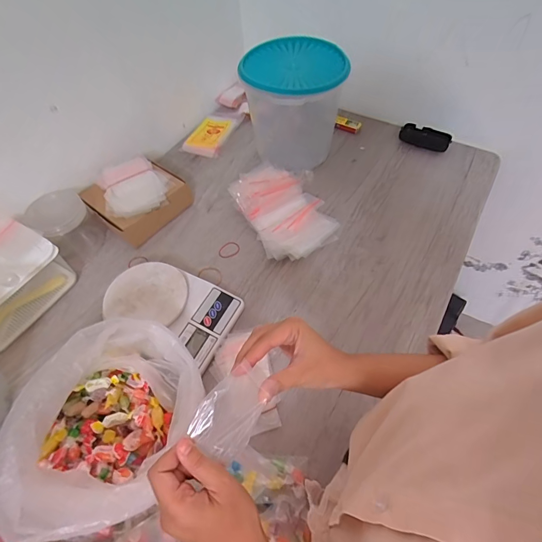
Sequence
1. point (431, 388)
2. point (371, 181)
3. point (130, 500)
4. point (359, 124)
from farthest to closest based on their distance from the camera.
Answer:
point (359, 124) > point (371, 181) > point (130, 500) > point (431, 388)

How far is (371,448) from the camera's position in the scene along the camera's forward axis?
11.17 inches

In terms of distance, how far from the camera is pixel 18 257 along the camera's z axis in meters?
0.550

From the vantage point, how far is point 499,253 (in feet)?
3.293

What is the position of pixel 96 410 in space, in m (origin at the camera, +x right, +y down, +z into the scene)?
(-0.239, 0.192, 0.472)

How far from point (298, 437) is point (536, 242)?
86.2 cm

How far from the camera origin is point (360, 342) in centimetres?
54.0

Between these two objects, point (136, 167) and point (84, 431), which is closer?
point (84, 431)

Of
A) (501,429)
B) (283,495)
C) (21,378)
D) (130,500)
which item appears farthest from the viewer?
(21,378)

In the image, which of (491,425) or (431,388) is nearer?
(491,425)

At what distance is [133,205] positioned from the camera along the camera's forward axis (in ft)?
2.120

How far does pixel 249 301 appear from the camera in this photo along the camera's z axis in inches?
22.95

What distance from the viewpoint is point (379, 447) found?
274 mm

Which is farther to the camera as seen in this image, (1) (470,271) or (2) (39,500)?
(1) (470,271)

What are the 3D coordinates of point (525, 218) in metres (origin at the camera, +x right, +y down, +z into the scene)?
(0.654, -0.136, 0.884)

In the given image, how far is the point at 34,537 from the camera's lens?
323 millimetres

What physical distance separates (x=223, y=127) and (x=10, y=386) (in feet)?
2.280

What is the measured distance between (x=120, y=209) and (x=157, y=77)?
0.448 meters

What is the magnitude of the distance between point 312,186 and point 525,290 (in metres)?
0.812

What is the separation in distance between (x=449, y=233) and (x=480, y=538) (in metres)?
0.574

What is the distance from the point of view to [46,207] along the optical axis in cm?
63.1

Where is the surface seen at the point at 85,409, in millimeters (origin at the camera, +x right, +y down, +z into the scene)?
(-253, 188, 469)

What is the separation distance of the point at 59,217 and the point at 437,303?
2.288 feet
